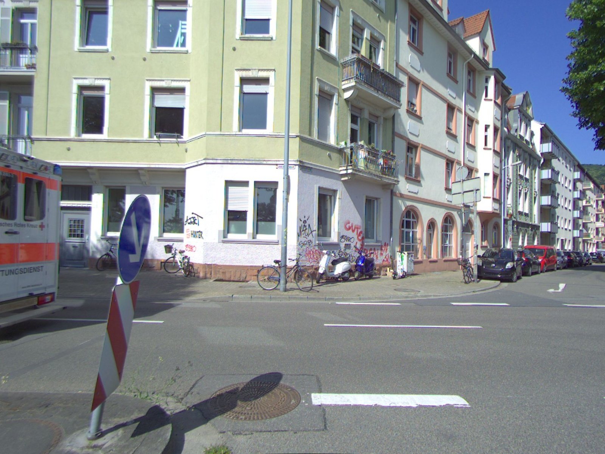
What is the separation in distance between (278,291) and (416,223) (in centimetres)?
1204

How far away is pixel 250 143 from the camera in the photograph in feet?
44.3

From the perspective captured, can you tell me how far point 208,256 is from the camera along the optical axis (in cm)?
1346

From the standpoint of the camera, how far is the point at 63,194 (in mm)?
5037

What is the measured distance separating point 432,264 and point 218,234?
13164 mm

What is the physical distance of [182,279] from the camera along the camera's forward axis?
1238cm

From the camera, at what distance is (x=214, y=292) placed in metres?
10.3

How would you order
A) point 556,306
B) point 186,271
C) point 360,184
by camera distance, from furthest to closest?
1. point 360,184
2. point 186,271
3. point 556,306

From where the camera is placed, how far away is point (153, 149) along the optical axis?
1473 centimetres

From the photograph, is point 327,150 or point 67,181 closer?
point 67,181

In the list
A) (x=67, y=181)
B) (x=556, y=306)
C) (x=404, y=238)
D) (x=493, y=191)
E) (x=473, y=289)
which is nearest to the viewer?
(x=67, y=181)

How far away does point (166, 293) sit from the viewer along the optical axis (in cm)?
1039

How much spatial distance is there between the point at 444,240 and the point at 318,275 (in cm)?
1303

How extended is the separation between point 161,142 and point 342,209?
7.58 metres

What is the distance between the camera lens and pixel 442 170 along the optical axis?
22371 millimetres

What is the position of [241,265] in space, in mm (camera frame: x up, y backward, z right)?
(-1310, -13341, -2156)

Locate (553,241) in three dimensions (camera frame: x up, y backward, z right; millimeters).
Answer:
(-1769, -47344, 32453)

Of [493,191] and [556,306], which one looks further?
[493,191]

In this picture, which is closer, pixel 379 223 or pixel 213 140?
pixel 213 140

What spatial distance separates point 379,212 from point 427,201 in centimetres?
493

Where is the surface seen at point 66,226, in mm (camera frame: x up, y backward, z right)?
(3, -4961, -3097)

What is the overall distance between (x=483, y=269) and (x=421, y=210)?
15.2 ft

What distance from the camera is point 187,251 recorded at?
46.5ft
